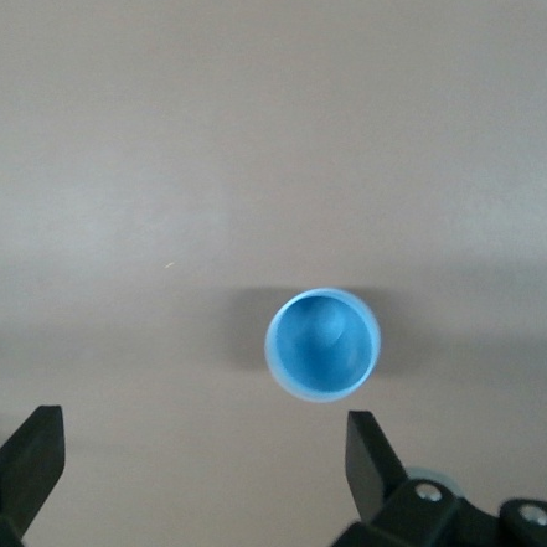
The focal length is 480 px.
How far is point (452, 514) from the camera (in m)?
0.098
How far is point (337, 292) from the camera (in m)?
0.426
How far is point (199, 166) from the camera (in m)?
0.461
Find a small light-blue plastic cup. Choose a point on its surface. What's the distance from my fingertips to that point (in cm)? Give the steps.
Where the fingertips would meet: pixel (205, 436), depth ≈ 16.4 cm
Small light-blue plastic cup: pixel (324, 335), depth ≈ 44.7 cm
Ahead = object depth - fingertip depth = 44.7 - 16.4 = 28.3 cm
Right of the fingertips ≈ 9.3 cm
Down from the fingertips ≈ 1.3 cm
Total distance = √(ahead² + right² + down²) = √(28.3² + 9.3² + 1.3²) = 29.8 cm
